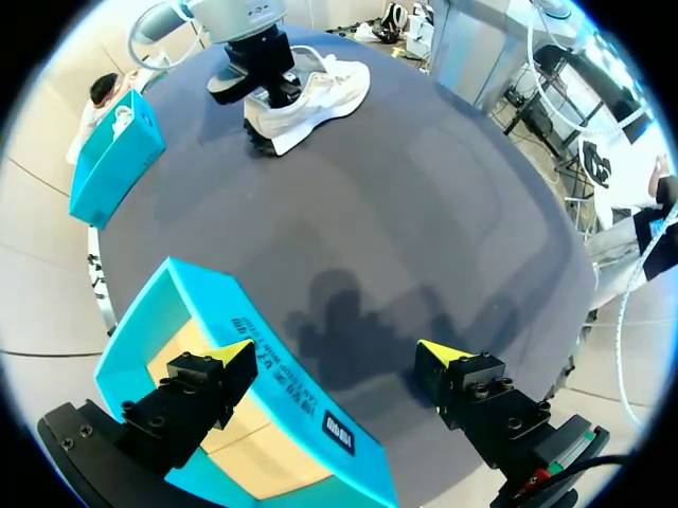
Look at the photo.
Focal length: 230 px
Which is further off, point (304,338) or point (510,163)? Point (510,163).
Which is further off, point (457,105) or point (484,255)? Point (457,105).
For this image, determine the depth of point (233,283). Roughly is fine. 30cm.
I'd like the distance from the camera to point (339,387). Roughly is fine. 28cm.
the depth at point (362,411)? Roughly is fine. 27cm.
